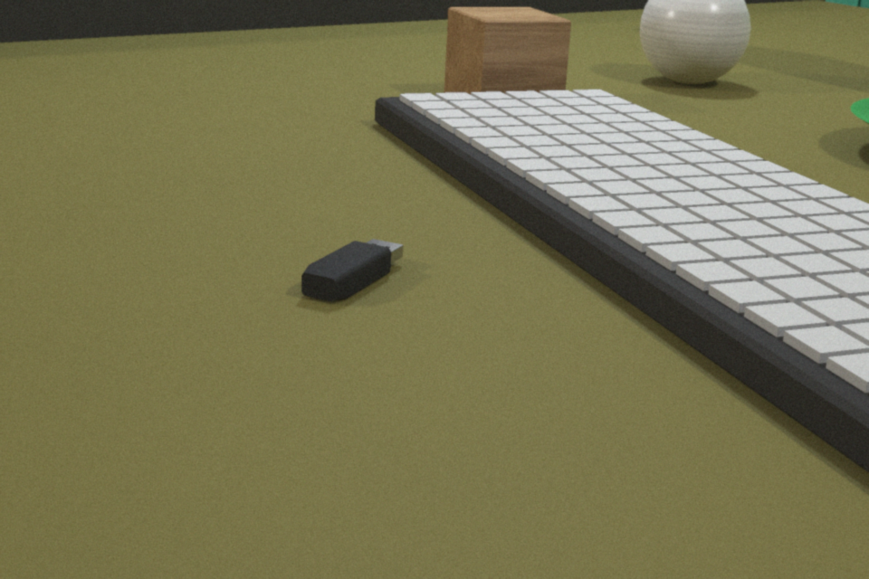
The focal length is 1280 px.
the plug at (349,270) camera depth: 15.8 inches.
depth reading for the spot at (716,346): 14.3 inches.
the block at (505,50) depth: 26.2 inches.
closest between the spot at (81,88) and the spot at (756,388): The spot at (756,388).
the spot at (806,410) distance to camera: 12.9 inches.
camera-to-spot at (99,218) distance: 18.5 inches.
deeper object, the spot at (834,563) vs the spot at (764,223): The spot at (764,223).
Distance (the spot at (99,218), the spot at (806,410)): 10.5 inches.
